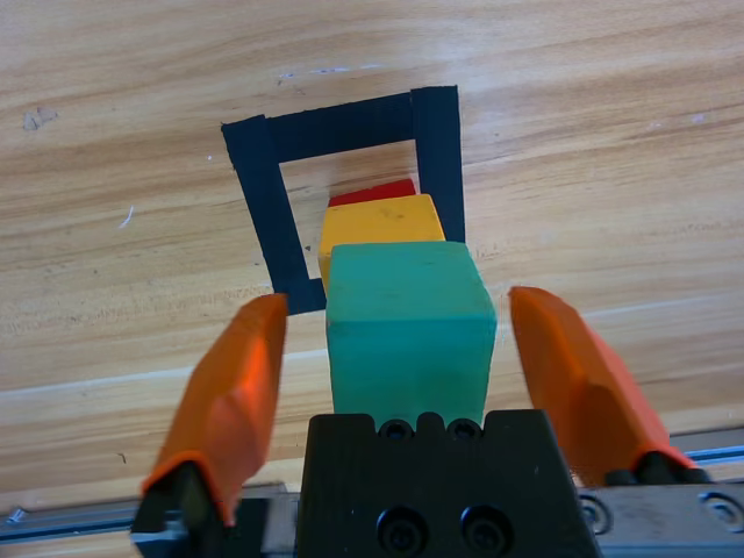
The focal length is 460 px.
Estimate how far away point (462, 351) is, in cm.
10.8
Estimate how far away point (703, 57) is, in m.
0.187
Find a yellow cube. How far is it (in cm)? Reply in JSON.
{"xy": [393, 220], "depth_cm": 16.7}
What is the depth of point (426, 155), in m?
0.207
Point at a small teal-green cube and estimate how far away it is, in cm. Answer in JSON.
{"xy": [409, 310], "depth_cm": 10.6}
